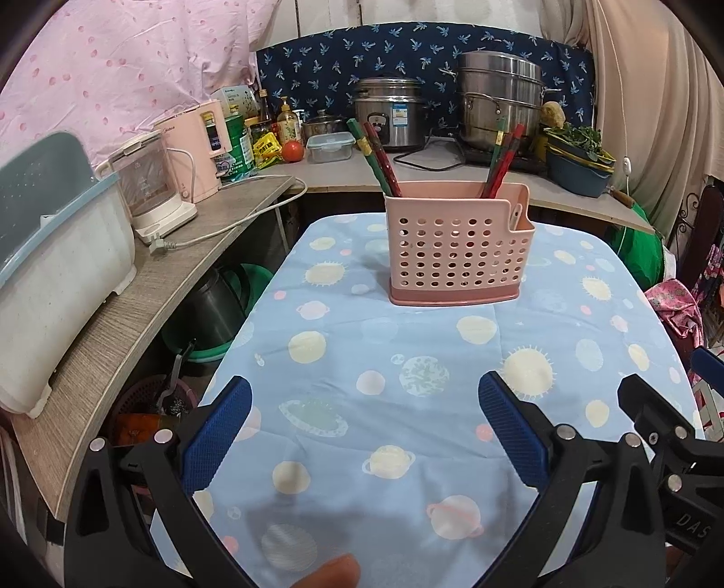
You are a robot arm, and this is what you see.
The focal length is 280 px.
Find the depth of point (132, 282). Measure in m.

0.348 m or so.

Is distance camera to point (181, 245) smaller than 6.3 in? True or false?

false

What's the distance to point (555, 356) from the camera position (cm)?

26.8 cm.

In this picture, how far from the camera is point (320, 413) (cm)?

25.7 cm or so.

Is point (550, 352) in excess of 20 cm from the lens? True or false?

true

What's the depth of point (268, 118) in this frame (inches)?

The camera is 35.5 in from point (268, 118).

